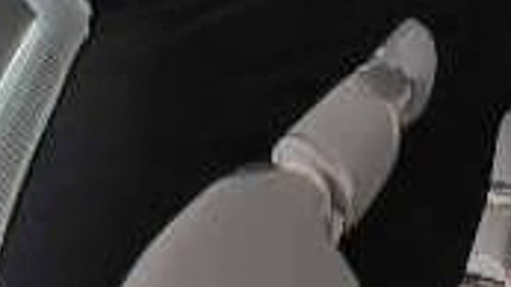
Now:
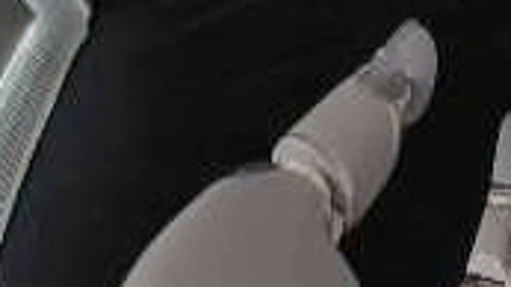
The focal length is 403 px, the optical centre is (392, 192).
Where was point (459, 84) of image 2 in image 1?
[458, 83]
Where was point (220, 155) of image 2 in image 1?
[220, 155]
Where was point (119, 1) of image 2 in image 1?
[120, 1]
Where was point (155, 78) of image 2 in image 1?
[155, 78]
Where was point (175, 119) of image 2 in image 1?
[176, 119]
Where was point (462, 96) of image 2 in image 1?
[461, 96]
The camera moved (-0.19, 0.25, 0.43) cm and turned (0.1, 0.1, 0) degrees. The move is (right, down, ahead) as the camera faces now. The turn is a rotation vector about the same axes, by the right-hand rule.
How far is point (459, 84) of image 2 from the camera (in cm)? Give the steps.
Match in image 1: (458, 83)
Lens distortion: too large to triangulate
Depth by eye ≈ 87.1 cm
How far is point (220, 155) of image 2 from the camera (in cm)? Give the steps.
Match in image 1: (220, 155)
Lens distortion: too large to triangulate
Depth by eye ≈ 95.8 cm
